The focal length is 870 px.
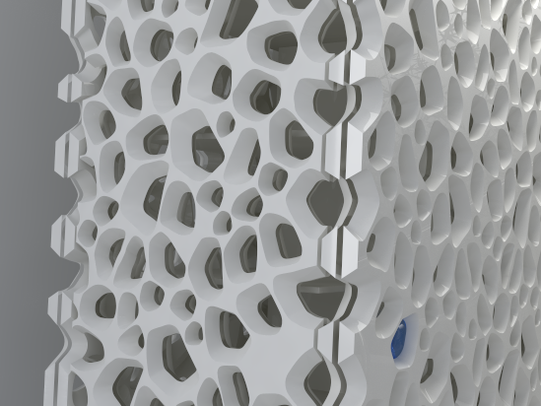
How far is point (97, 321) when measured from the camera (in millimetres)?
3038

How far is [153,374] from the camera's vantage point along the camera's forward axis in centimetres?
286

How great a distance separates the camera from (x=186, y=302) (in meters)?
2.93

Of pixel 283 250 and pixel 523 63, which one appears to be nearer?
pixel 283 250

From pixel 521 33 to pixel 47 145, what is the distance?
7.69 ft

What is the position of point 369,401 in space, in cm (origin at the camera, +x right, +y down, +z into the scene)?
(28, 57, 249)

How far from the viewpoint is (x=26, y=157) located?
4312 mm

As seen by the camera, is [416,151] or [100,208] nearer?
[416,151]

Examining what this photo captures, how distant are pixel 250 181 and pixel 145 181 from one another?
0.47 meters

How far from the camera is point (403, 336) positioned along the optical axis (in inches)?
106

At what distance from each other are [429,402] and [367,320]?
52 cm

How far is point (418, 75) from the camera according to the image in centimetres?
270

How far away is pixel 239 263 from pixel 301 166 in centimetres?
39

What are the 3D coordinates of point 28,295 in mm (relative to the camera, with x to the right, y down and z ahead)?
(-1183, 451, 4335)

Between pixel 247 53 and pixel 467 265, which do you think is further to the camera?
pixel 467 265

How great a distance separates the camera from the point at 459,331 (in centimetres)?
305

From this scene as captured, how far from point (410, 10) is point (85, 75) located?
117 cm

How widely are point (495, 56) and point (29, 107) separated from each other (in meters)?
2.26

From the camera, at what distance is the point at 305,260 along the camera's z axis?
2.52 m

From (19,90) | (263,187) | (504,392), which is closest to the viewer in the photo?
(263,187)

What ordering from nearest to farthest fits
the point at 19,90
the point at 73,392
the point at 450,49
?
the point at 450,49 < the point at 73,392 < the point at 19,90

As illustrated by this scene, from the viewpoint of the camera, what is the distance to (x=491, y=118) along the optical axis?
329 cm

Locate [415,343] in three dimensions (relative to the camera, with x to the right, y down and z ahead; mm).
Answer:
(458, 444, 2736)
